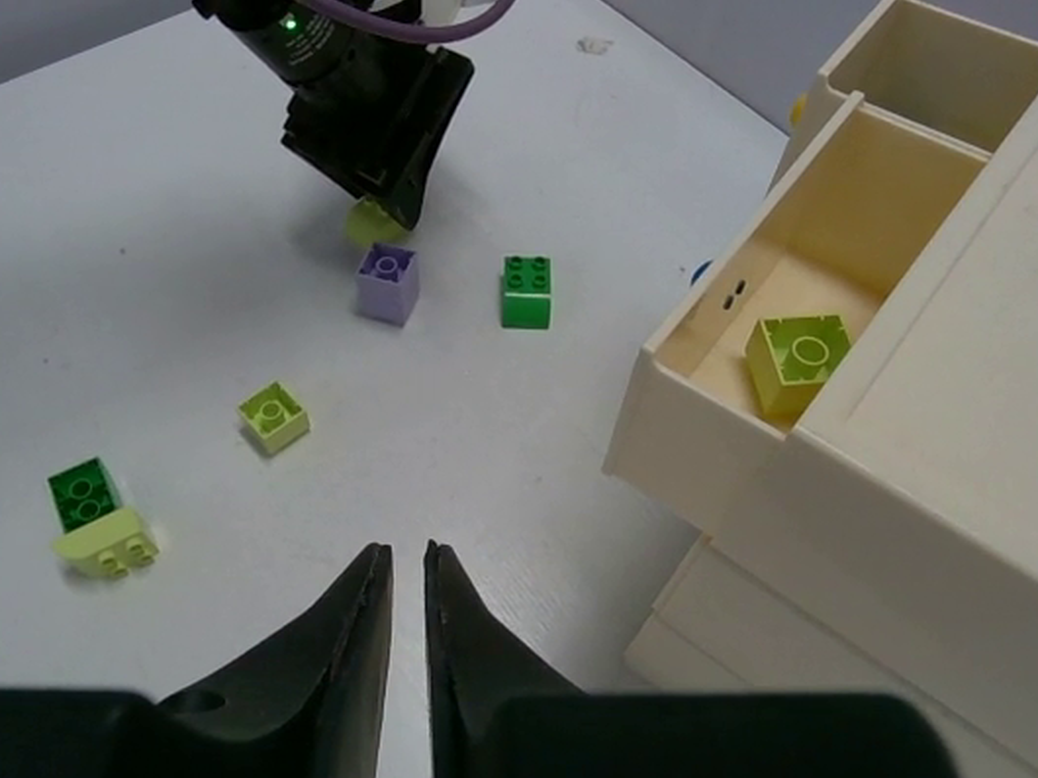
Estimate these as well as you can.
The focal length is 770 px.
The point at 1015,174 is 237 mm above the work surface.
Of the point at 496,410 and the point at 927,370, the point at 927,370 is higher.
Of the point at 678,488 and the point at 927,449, the point at 927,449 is higher.
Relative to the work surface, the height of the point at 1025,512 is 237 mm.
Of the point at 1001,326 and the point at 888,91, the point at 888,91 is lower.
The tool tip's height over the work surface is 278 mm.
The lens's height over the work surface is 417 mm.
